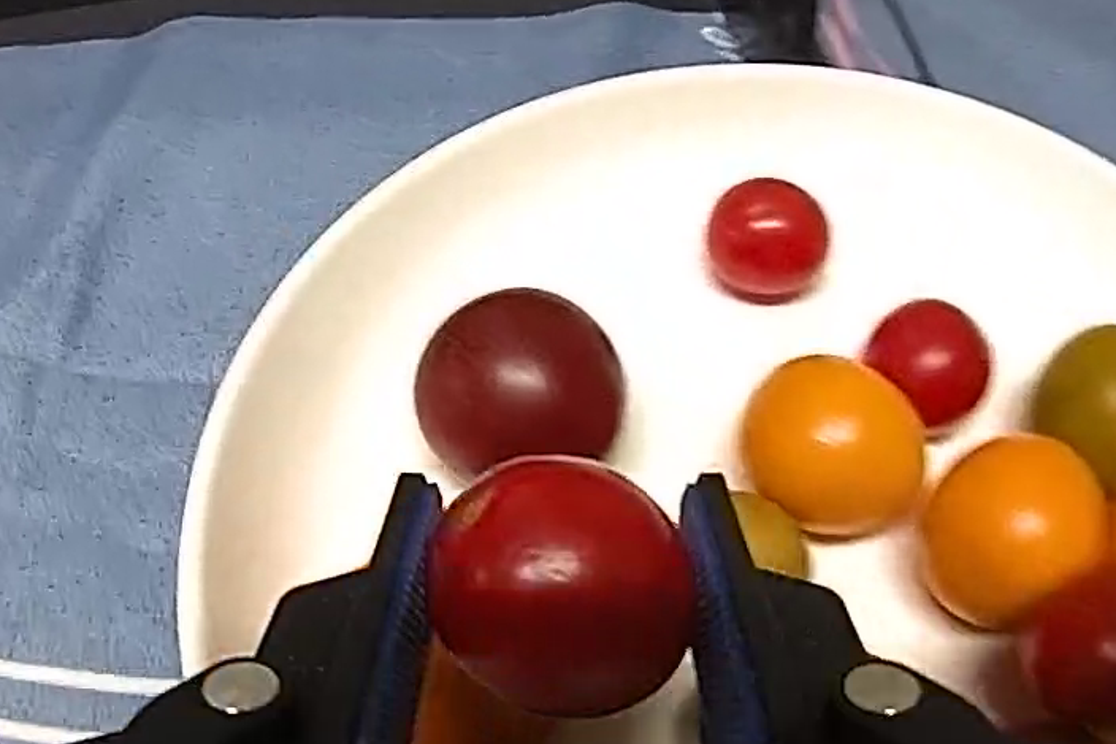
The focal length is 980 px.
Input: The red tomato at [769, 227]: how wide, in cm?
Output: 2.9 centimeters.
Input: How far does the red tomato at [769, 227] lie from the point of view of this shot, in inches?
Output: 8.8 inches.
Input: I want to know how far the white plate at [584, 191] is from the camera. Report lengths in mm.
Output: 243 millimeters.
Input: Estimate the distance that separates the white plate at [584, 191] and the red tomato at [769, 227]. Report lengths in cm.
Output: 4.8 centimeters.
